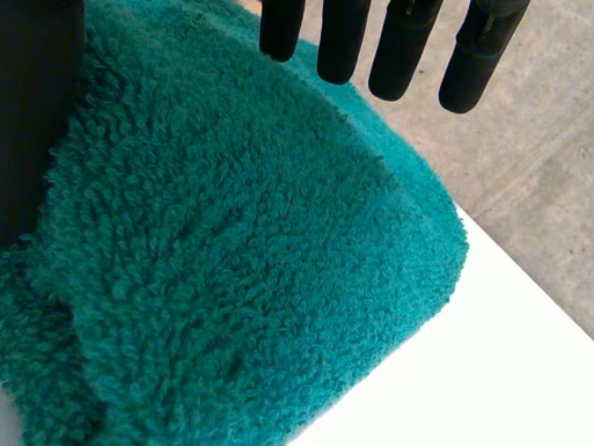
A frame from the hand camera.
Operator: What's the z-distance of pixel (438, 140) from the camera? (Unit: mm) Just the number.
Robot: 668
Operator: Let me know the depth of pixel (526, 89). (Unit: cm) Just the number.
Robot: 60.4
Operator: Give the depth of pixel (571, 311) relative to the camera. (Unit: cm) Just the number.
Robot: 56.6
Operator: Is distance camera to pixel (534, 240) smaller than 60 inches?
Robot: yes
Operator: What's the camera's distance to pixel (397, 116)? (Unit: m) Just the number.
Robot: 0.705
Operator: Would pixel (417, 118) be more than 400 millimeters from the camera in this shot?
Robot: yes
